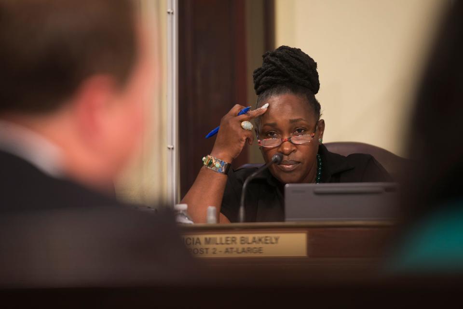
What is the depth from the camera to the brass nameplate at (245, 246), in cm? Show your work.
Opposite edges: (188, 246), (307, 245)
Real span across the line of sight: about 21.4 cm
Apparent span = sqrt((307 - 188)^2 + (246 - 245)^2) = 119 px
Focal length: about 3030 px
Depth = focal length * real span / apparent span = 3030 * 21.4 / 119 = 544.9 cm
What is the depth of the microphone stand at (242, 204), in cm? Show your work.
Opposite edges: (281, 154), (239, 222)
Real span across the line of sight: about 18.1 cm
Apparent span = sqrt((281 - 239)^2 + (222 - 154)^2) = 80 px
Depth = focal length * real span / apparent span = 3030 * 18.1 / 80 = 685.5 cm
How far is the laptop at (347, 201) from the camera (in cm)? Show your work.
Opposite edges: (284, 202), (396, 200)
Real span across the line of sight: about 24.0 cm
Apparent span = sqrt((396 - 284)^2 + (202 - 200)^2) = 112 px
Depth = focal length * real span / apparent span = 3030 * 24.0 / 112 = 649.3 cm
